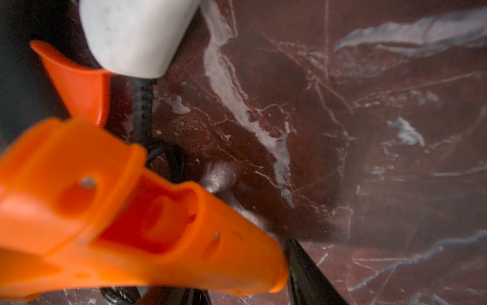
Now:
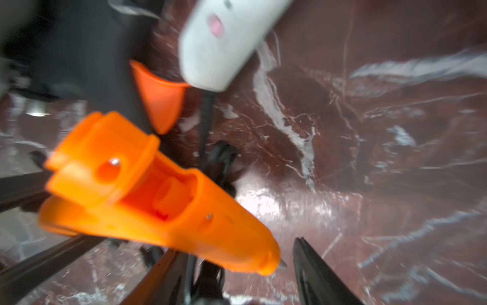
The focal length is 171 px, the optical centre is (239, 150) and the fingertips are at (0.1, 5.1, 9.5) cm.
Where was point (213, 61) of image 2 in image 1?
[128, 31]
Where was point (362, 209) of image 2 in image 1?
[353, 226]
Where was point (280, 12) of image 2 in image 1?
out of view
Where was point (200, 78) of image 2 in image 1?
[117, 60]
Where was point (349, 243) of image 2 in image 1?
[337, 265]
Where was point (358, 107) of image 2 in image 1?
[346, 92]
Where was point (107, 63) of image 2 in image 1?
out of view
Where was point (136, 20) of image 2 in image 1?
out of view
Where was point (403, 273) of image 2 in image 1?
[404, 300]
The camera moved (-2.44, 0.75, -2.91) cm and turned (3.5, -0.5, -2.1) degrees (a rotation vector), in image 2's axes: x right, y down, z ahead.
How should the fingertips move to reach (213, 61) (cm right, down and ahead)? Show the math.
Same point in image 1: (128, 31)
Lens distortion: small
With the camera's turn undone = (128, 31) rotated by (-3.5, 0.5, 2.1) degrees = (138, 43)
Disparity in x = 138 − 213 = -75 px
Pixels from centre = 138 − 239 = -101 px
Depth = (focal length × move right − pixels from centre × move ahead) ÷ disparity = (171 × (-2.44) − (-101) × (-2.91)) ÷ (-75) = (-417.24 − 293.91) ÷ (-75) = -711.15 ÷ (-75) = 9.5 cm
Right of the camera ≈ -1.4 cm
Down from the camera ≈ -4.6 cm
From the fingertips = (right, down, depth) − fingertips = (-1.4, -4.6, 9.5) − (0.1, 5.1, 9.5) = (-1.5, -9.7, 0.0) cm
Between the fingers? no
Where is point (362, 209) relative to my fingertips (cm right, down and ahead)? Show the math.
Same point in image 1: (353, 226)
Lens distortion: small
With the camera's turn undone = (353, 226) rotated by (-3.5, 0.5, 2.1) degrees = (356, 244)
Disparity in y = 244 − 209 = 35 px
Pixels from centre = 244 − 150 = 94 px
Depth = (focal length × move down − pixels from centre × move ahead) ÷ disparity = (171 × 0.75 − 94 × (-2.91)) ÷ 35 = (128.25 − (-273.54)) ÷ 35 = 401.79 ÷ 35 = 11.5 cm
Right of the camera ≈ 8.3 cm
Down from the camera ≈ 3.7 cm
From the fingertips = (right, down, depth) − fingertips = (8.3, 3.7, 11.5) − (0.1, 5.1, 9.5) = (8.2, -1.4, 2.0) cm
Between the fingers? no
